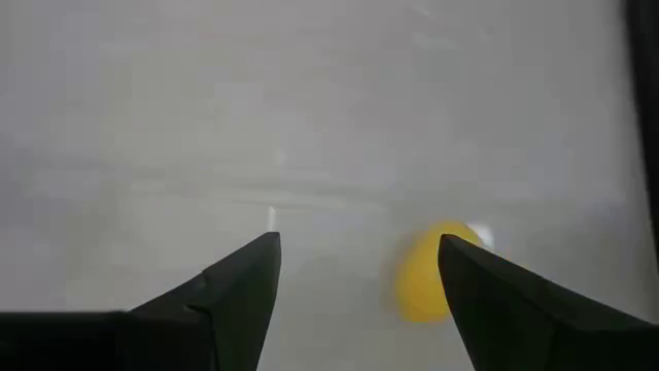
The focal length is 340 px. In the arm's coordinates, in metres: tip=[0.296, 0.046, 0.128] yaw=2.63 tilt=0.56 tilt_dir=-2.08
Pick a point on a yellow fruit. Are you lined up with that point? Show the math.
Yellow fruit: at (419, 289)
Where the gripper would land: (346, 250)
Error right in the image ≈ 0.045 m
Error up in the image ≈ -0.025 m
Image right, in the arm's axes = (cos(yaw), sin(yaw)) = (cos(2.63), sin(2.63)) = (-0.872, 0.490)
Image up, in the arm's axes = (-sin(yaw), cos(yaw)) = (-0.490, -0.872)
Move = error right * image right + error up * image up = 0.045 * (-0.872, 0.490) + (-0.025) * (-0.490, -0.872) = (-0.027, 0.044) m
Goal = tip + move = (0.296, 0.046) + (-0.027, 0.044) = (0.269, 0.090) m
Length of the move = sqrt((-0.027)^2 + 0.044^2) = 0.052 m
Lined up (within 0.02 m)? 0.052 >= 0.02, so no
